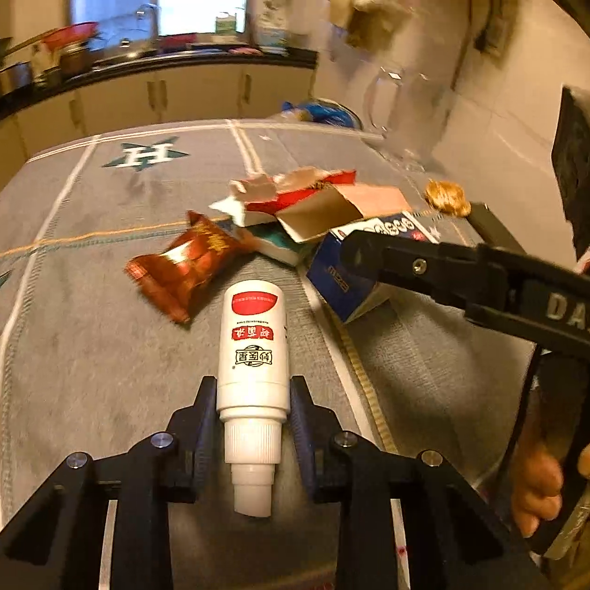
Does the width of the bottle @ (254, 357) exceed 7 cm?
No

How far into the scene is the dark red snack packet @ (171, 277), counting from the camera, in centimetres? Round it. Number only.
15

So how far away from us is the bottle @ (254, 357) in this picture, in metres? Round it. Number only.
0.11

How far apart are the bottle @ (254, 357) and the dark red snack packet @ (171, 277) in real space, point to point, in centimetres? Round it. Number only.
7

